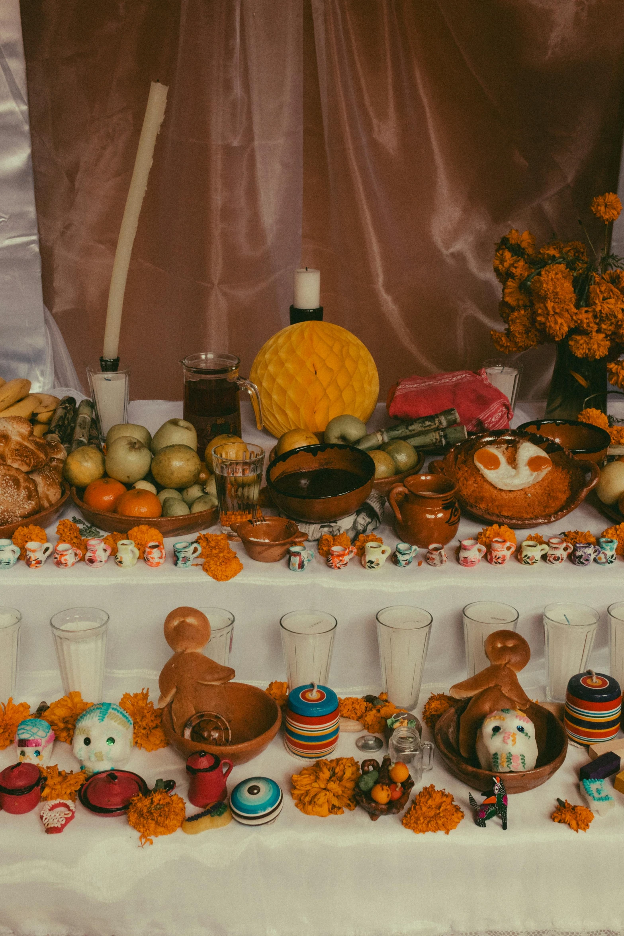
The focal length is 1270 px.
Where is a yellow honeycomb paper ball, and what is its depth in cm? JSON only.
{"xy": [313, 377], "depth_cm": 202.2}
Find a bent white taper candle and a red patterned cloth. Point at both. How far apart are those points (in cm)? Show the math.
Bent white taper candle: pixel (132, 216), depth ≈ 189.0 cm
Red patterned cloth: pixel (449, 395), depth ≈ 204.1 cm
Gap in the image plane ≈ 55.0 cm
Depth gap = 204.1 − 189.0 = 15.1 cm
Distance = √(gap in the image plane² + depth gap²) = √(55.0² + 15.1²) = 57.0 cm
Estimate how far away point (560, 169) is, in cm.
268.8
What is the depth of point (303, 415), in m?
2.02
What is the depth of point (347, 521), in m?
1.78
